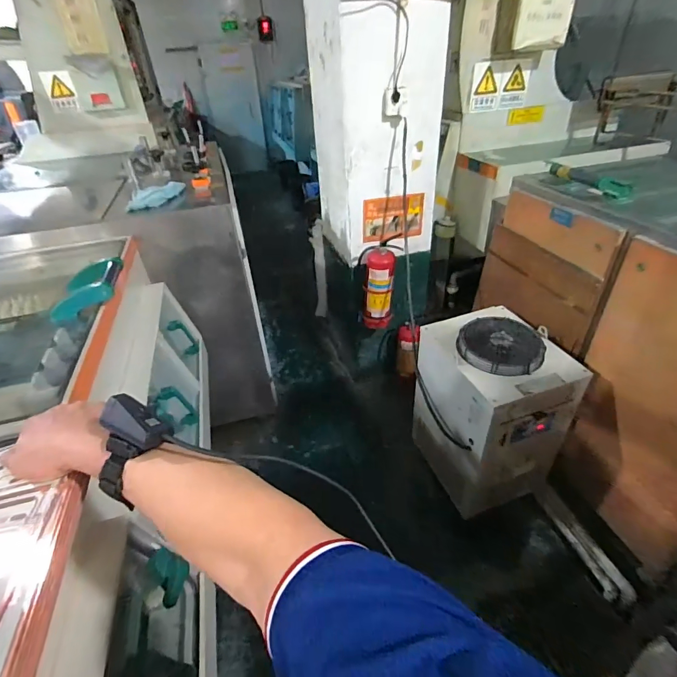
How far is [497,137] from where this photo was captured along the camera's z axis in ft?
6.59

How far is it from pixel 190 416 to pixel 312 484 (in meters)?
1.13

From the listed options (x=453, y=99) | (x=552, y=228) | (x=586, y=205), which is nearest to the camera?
(x=586, y=205)

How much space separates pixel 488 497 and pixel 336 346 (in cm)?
155.9

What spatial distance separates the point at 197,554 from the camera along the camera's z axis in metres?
0.34

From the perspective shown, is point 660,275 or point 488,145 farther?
point 488,145

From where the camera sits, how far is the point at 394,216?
182.3 cm

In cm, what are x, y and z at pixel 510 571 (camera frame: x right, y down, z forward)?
(69.2, 93.8, 156.5)

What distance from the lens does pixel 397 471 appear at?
2103 mm

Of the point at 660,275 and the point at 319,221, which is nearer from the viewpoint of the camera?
the point at 660,275

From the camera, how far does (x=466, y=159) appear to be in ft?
6.50

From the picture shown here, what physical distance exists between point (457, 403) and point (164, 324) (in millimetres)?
1073

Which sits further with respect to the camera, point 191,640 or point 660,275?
point 660,275

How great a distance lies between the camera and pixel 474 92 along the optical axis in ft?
6.12

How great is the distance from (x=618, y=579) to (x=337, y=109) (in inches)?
83.64

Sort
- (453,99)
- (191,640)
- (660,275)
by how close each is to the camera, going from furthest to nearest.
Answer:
1. (453,99)
2. (660,275)
3. (191,640)

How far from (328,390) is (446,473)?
89.3cm

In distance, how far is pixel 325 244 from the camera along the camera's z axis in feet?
7.90

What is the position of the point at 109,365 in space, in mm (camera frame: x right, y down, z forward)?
(-580, 68, 987)

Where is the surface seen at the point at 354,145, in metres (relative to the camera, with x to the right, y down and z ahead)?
(0.067, -0.785, 1.584)

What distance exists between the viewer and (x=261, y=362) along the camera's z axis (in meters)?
1.93

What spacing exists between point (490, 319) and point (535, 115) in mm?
1251

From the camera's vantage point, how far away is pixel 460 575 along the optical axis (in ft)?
5.64
